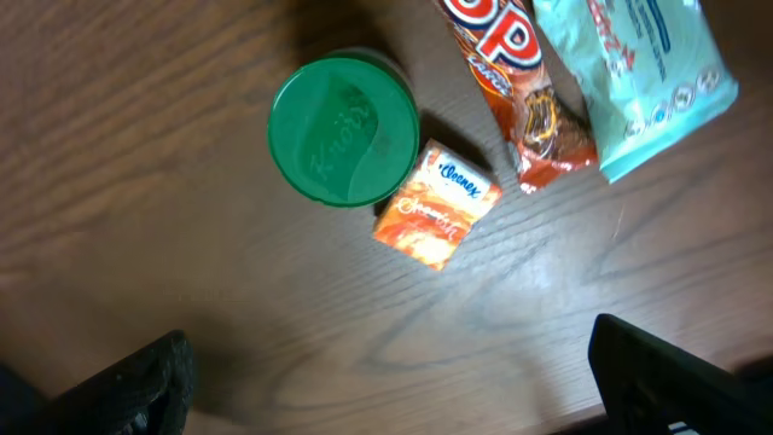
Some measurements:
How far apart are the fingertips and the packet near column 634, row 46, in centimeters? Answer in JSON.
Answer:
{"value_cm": 19.1}
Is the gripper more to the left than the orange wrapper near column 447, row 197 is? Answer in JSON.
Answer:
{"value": true}
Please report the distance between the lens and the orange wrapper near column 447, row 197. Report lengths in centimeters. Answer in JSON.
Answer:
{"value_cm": 23.1}
